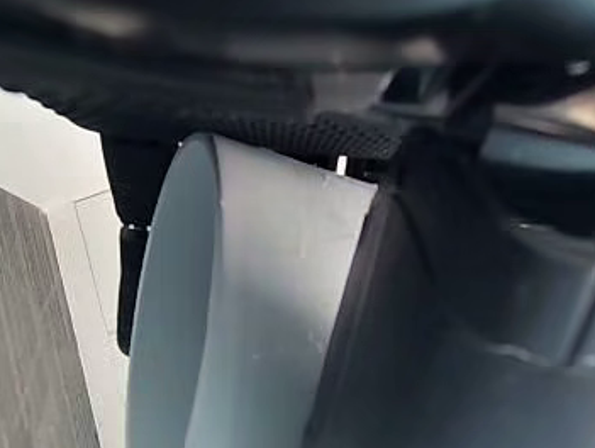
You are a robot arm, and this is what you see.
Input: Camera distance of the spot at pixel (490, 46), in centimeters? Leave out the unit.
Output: 5.0
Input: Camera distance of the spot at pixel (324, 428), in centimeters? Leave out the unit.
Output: 6.6
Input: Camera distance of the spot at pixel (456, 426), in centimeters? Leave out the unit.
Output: 5.2
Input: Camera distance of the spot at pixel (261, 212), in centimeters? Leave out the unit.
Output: 9.2
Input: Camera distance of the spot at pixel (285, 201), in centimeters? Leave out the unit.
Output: 9.5
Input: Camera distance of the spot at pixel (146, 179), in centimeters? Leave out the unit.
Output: 13.5
